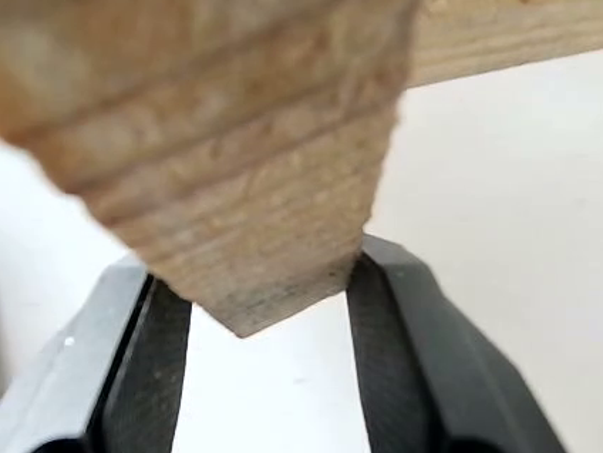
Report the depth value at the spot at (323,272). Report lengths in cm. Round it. 8 cm
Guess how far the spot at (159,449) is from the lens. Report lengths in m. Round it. 0.07 m
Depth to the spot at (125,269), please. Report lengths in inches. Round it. 3 in
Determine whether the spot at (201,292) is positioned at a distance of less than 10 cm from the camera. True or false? True
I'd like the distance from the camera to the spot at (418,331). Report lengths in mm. 63 mm
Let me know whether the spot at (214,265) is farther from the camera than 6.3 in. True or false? False
